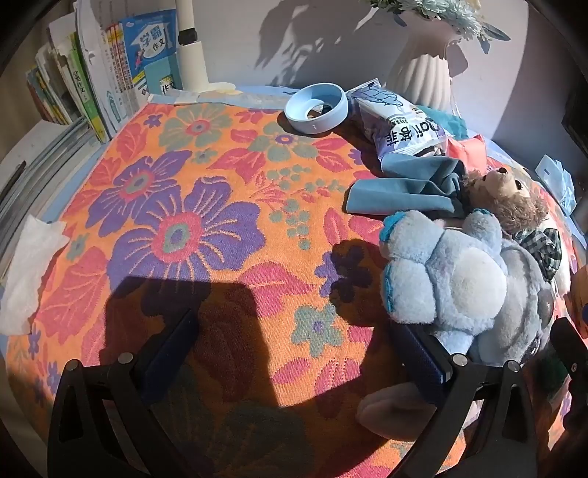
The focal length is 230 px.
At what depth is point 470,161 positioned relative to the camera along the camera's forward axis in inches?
5.63

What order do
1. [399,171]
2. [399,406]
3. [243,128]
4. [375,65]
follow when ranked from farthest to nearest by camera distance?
[375,65], [243,128], [399,171], [399,406]

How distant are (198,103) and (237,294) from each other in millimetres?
282

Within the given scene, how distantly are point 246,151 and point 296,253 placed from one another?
0.119m

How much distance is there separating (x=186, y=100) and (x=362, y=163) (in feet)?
0.871

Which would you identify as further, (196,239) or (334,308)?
(196,239)

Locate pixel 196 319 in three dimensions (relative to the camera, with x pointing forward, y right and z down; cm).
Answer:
(10.4, -4.9, 3.8)

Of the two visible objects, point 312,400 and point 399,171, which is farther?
point 399,171

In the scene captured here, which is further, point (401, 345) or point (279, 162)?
point (279, 162)

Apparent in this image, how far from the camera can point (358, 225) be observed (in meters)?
0.145

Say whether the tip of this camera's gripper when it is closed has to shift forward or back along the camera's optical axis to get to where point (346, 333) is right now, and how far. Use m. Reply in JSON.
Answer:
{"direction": "back", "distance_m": 0.025}

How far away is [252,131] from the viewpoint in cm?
21.5

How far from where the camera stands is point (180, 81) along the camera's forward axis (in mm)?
319

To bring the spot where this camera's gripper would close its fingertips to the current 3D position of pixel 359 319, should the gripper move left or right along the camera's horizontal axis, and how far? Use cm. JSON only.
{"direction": "right", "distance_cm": 3.5}

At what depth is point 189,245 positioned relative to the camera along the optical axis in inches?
5.26

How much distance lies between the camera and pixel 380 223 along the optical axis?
14.7 cm

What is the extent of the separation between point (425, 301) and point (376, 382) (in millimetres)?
47

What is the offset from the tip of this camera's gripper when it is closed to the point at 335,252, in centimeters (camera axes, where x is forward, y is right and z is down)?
(0.2, 2.7, -3.0)

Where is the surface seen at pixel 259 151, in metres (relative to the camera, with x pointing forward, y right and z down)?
(0.192, -0.029, -0.085)

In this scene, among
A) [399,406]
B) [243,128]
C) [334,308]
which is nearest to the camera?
[399,406]

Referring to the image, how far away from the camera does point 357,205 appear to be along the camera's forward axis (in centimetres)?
14.8

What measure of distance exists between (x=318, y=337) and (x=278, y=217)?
0.262ft

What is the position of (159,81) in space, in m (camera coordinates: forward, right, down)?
(0.286, -0.250, -0.310)

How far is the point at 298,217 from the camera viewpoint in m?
0.148

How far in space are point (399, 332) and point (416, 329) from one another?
0.011 metres

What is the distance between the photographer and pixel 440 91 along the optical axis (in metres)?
0.183

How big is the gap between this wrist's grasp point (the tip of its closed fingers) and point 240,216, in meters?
0.066
